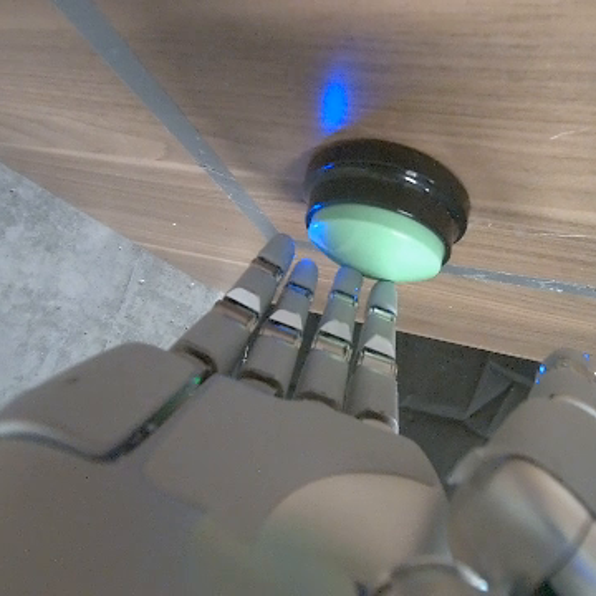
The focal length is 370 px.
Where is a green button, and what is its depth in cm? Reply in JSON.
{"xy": [379, 216], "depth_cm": 14.5}
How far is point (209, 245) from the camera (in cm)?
36.2
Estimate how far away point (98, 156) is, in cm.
23.6
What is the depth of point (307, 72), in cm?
12.9
